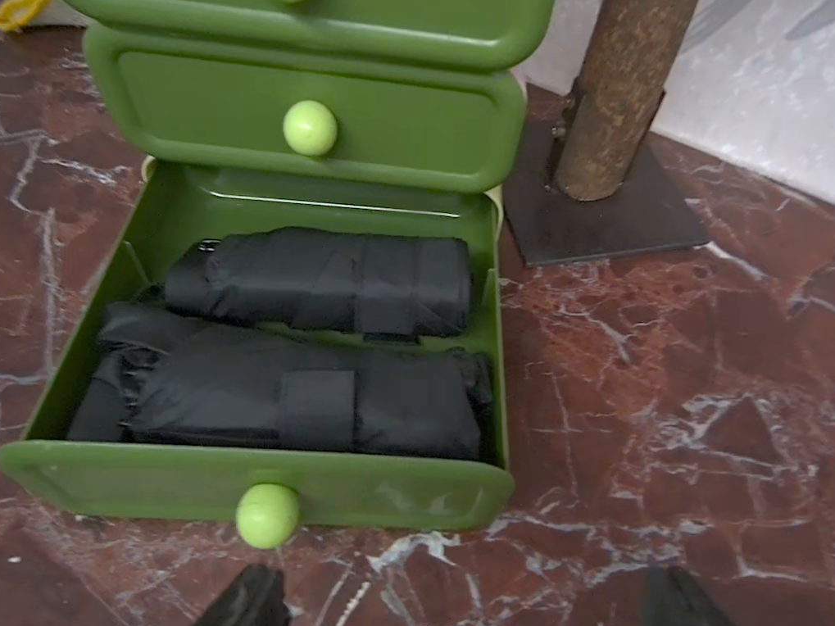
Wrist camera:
[request] Camera-to-pale green knob range (m)? Number only.
[reply] 0.216
[request] For the pale green knob, is its width over 0.01 m? Reply YES or NO.
[reply] YES.
[request] how far the bottom drawer near (373, 492) from the pale green knob near (269, 516)
I need it in m. Number only.
[reply] 0.041
